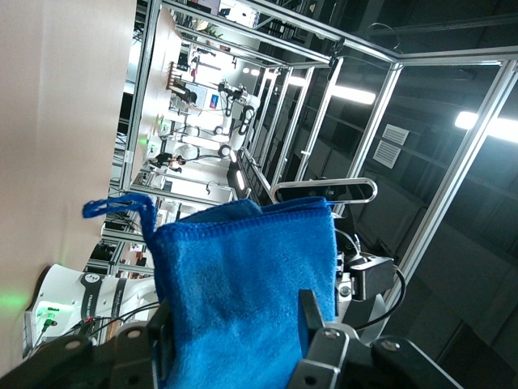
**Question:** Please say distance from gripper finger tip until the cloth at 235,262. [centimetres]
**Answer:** 3.9

